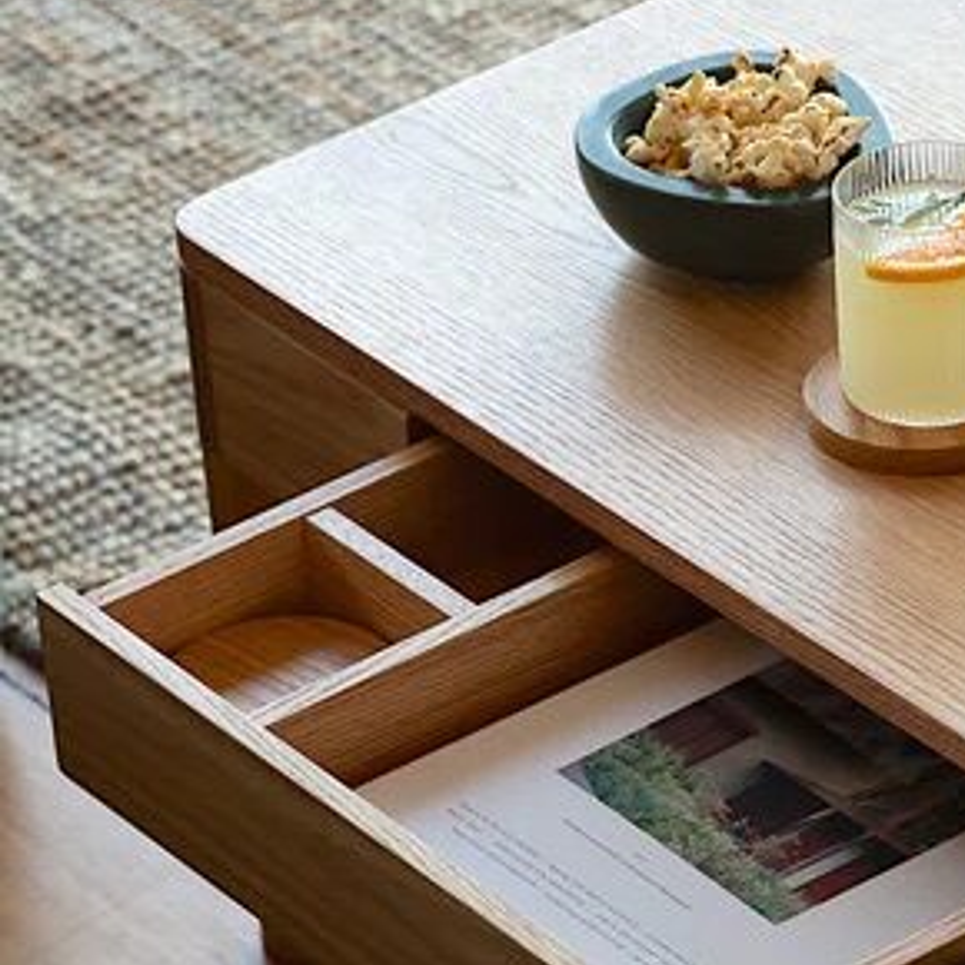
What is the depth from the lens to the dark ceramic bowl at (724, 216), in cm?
260.4
